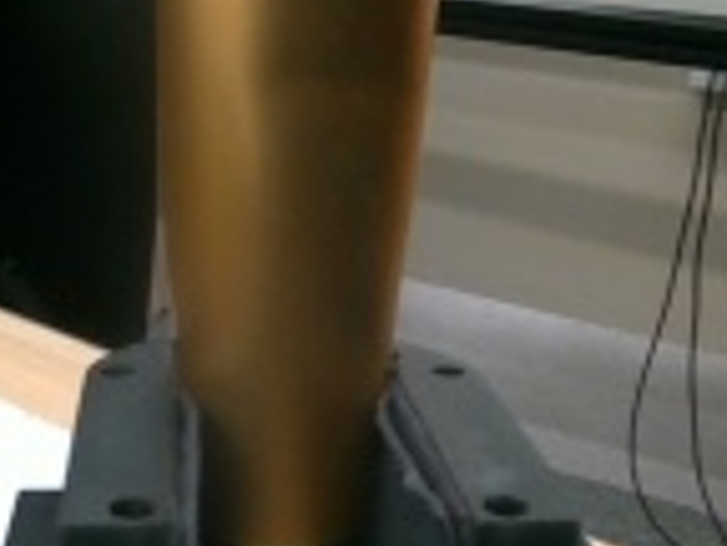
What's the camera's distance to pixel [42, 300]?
1.59 metres
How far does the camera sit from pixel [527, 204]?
1.56 metres
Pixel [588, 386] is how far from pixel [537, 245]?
0.23 metres
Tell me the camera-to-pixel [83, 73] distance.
1.38 metres
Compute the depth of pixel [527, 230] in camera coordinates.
1.57 metres
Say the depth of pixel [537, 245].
1.57 metres
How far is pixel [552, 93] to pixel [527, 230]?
0.19 metres
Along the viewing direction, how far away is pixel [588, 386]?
1.63 metres
